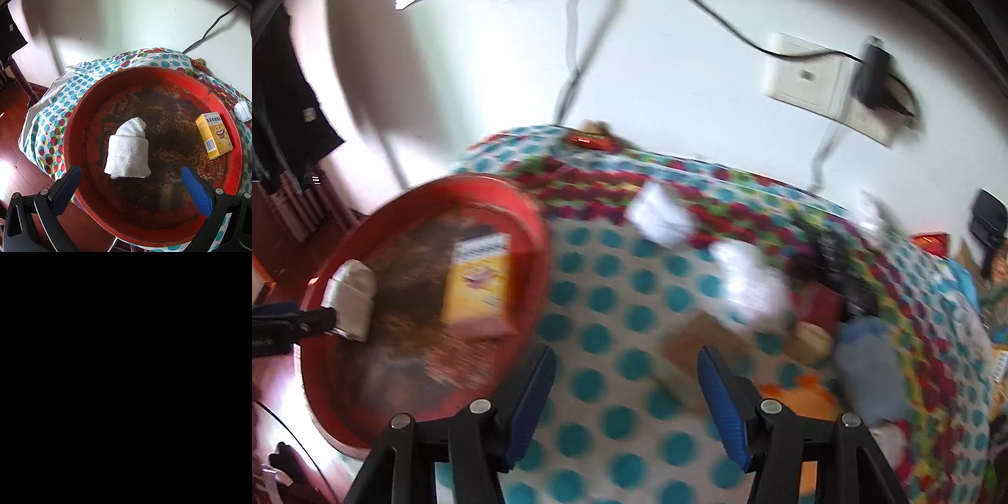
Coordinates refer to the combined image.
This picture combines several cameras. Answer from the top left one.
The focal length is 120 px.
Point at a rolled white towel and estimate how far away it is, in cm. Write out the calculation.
Pixel: (127, 151)
Endpoints: (123, 123), (127, 177)
Apparent size = sqrt((127 - 123)**2 + (177 - 123)**2) = 54 px
Physical size ~ 6.6 cm
Depth = focal length * physical size / apparent size = 120 * 6.6 / 54 = 14.7 cm
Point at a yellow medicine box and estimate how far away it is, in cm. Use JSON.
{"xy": [214, 133], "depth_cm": 18.2}
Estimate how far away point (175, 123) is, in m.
0.22
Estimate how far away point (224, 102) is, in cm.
27.1
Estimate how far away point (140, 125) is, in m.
0.15
